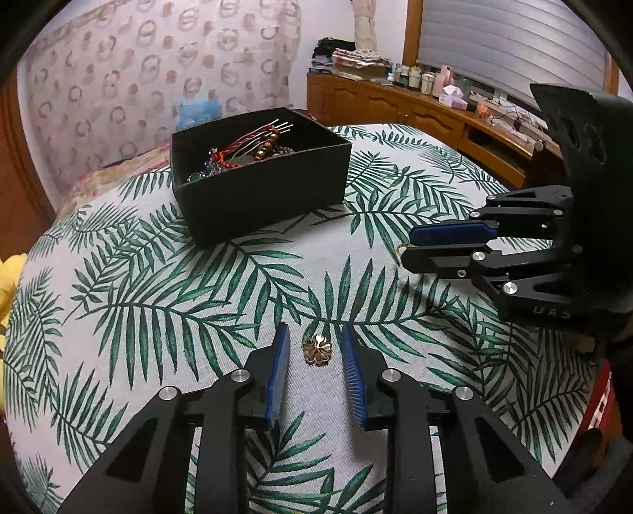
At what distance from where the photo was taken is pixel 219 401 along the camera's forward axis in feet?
0.205

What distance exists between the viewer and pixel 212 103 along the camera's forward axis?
146.6 centimetres

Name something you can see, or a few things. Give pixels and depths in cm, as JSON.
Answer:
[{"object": "wooden sideboard", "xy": [435, 119], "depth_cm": 99.2}, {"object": "black jewelry box", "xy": [259, 176], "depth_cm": 14.4}, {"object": "gold clover charm", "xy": [317, 348], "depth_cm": 12.2}, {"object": "round table", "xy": [119, 277], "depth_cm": 14.5}]

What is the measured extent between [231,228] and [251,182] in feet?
0.125

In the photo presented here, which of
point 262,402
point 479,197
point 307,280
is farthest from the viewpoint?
point 479,197

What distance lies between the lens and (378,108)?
128.4cm

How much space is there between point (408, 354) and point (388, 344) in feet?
0.043

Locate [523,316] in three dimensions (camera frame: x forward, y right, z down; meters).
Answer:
(0.076, 0.090, 0.020)

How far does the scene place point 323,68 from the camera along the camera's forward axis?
1.531 metres

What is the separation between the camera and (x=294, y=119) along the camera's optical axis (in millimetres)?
214

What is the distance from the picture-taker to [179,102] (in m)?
1.329

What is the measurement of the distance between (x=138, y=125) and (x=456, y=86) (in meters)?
2.239

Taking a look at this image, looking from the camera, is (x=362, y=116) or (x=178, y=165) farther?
(x=362, y=116)

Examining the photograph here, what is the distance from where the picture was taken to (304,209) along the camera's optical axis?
0.188 meters

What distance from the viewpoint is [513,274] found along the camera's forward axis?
89 millimetres

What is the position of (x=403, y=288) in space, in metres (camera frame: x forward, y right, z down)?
(0.154, 0.058, 0.012)

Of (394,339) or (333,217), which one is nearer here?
(394,339)

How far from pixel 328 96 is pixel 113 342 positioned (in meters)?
2.089
